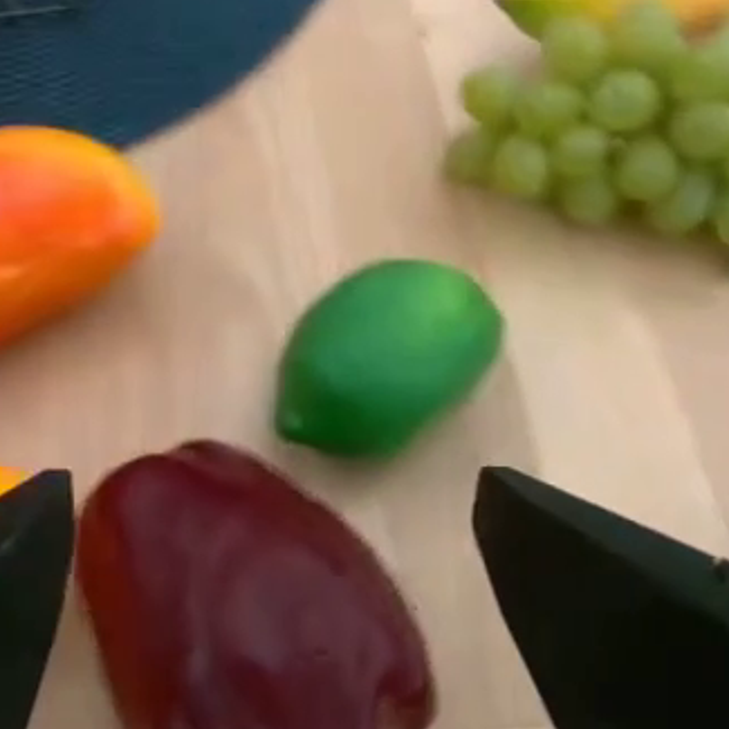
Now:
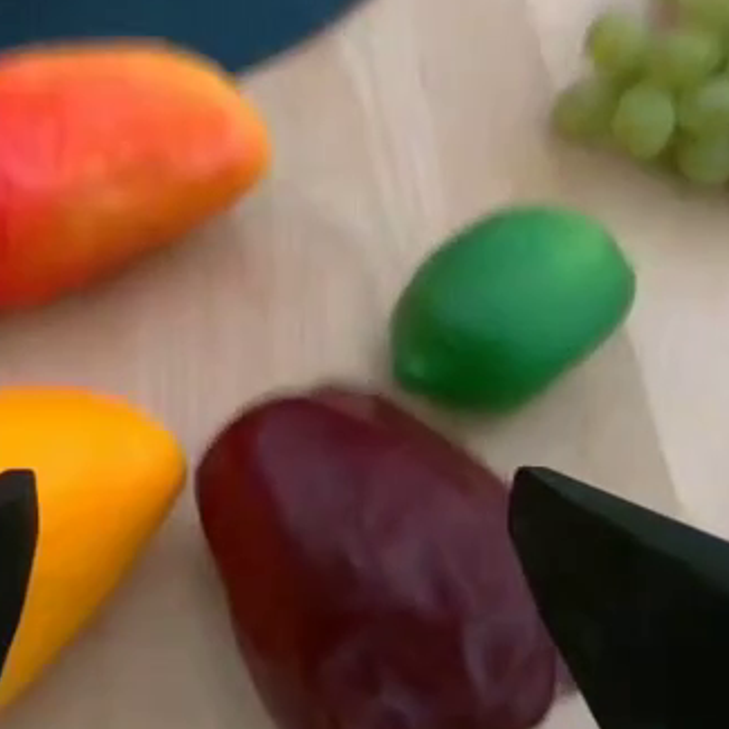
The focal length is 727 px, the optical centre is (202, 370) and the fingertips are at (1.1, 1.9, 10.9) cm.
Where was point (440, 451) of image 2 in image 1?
[295, 505]
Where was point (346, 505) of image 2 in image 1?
[207, 561]
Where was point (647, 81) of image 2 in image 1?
[518, 131]
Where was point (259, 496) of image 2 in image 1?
[125, 555]
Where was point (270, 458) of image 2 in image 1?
[134, 517]
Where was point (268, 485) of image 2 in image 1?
[133, 544]
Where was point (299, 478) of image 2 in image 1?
[162, 536]
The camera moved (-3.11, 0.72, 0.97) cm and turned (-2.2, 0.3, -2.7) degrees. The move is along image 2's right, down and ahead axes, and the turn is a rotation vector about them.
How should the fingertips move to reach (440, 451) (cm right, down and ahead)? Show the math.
Match in image 1: (295, 505)
Lens distortion: small
Without the rotation = (295, 505) rotated by (2.2, -0.3, 2.7) degrees = (285, 480)
Shift in x = 285 - 440 = -155 px
Pixels from centre = 285 - 202 = 83 px
Depth = (focal length · move right - pixels from centre · move ahead) / shift = (727 · (-3.11) - 83 · 0.97) / (-155) = (-2260.97 - 80.51) / (-155) = -2341.48 / (-155) = 15.1 cm
Right of the camera = (x - centre x) · depth / focal length = (440 - 202) · 15.1 / 727 = 4.9 cm
Down from the camera = (y - centre y) · depth / focal length = (451 - 370) · 15.1 / 727 = 1.7 cm
Offset = (right, down, depth) - fingertips = (4.9, 1.7, 15.1) - (1.1, 1.9, 10.9) = (3.8, -0.2, 4.2) cm
If I closed now, would that point be between the fingertips? no
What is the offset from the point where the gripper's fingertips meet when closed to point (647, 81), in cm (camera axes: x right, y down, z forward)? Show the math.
Match in image 1: (518, 131)
Lens distortion: small
Without the rotation = (518, 131) rotated by (2.2, -0.3, 2.7) degrees = (529, 116)
Shift in x = 529 - 647 = -118 px
Pixels from centre = 529 - 202 = 327 px
Depth = (focal length · move right - pixels from centre · move ahead) / shift = (727 · (-3.11) - 327 · 0.97) / (-118) = (-2260.97 - 317.19) / (-118) = -2578.16 / (-118) = 21.8 cm
Right of the camera ≈ 13.5 cm
Down from the camera ≈ -8.8 cm
Offset = (right, down, depth) - fingertips = (13.5, -8.8, 21.8) - (1.1, 1.9, 10.9) = (12.4, -10.7, 10.9) cm
If I closed now, would that point be between the fingertips? no
